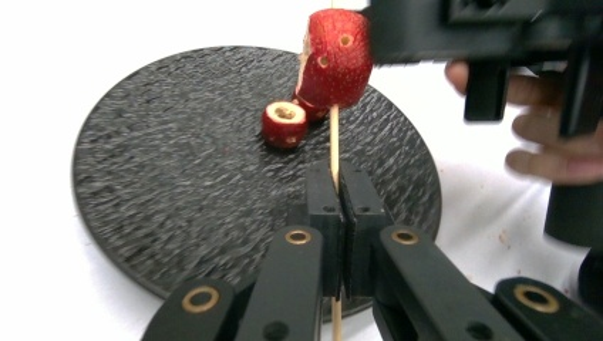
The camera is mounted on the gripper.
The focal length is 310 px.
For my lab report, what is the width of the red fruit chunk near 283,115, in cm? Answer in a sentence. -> The physical width of the red fruit chunk near 283,115 comes out to 2.7 centimeters.
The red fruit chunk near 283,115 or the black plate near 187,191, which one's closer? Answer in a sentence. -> For the black plate near 187,191 versus the red fruit chunk near 283,115, closer to the camera is the black plate.
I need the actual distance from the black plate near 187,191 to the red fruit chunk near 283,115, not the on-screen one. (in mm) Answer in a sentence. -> In the real scene, the black plate near 187,191 and the red fruit chunk near 283,115 are separated by 77 millimeters, point to point.
